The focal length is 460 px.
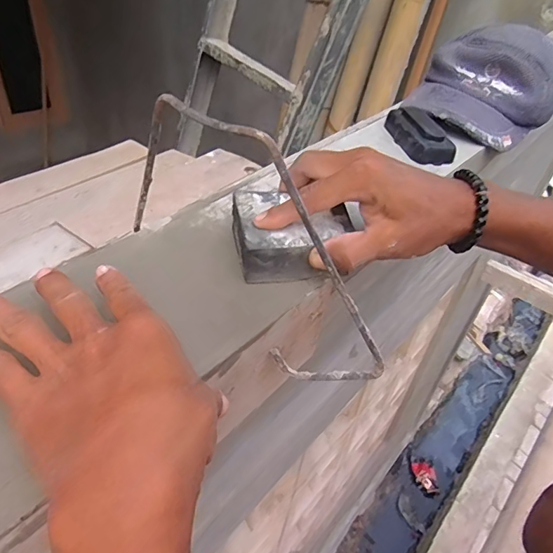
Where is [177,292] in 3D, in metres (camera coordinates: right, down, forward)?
(-0.068, 0.011, 0.317)

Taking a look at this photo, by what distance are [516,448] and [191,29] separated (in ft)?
8.256

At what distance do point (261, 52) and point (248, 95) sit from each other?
0.493ft

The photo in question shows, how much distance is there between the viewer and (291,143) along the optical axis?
108.8cm

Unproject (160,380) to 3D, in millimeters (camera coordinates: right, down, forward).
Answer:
(-50, 44, 199)

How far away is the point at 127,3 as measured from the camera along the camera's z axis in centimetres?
218.7

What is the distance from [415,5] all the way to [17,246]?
1.025 meters

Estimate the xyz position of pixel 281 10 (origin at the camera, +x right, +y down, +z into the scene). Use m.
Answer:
(0.016, -0.908, 1.578)

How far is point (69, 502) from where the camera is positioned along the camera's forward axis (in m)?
0.166

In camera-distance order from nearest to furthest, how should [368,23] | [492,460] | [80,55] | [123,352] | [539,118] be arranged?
[123,352] → [539,118] → [368,23] → [492,460] → [80,55]

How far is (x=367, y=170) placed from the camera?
0.305 meters

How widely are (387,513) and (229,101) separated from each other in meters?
2.043

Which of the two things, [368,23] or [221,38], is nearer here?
[368,23]

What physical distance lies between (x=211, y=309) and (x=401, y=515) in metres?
2.391

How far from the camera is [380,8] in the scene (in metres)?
1.137

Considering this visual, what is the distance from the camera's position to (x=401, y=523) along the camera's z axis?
2.261m

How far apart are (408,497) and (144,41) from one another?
8.671ft

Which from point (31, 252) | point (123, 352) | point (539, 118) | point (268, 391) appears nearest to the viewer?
point (123, 352)

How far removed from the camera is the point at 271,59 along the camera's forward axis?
1.684 meters

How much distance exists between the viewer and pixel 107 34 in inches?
92.61

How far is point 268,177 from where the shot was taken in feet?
1.483

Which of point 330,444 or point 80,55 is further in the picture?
point 80,55
